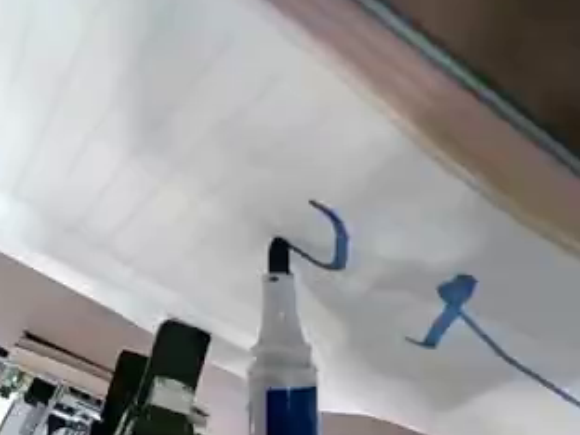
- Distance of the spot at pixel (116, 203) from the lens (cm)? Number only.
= 17.5
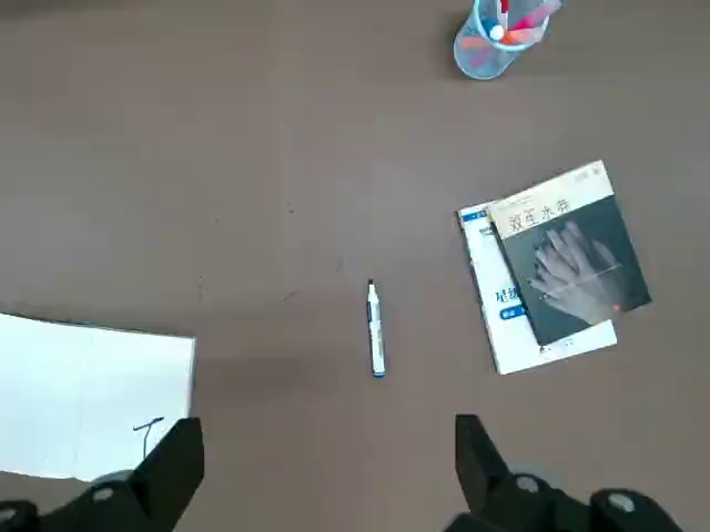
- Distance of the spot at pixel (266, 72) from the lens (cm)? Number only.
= 58.9
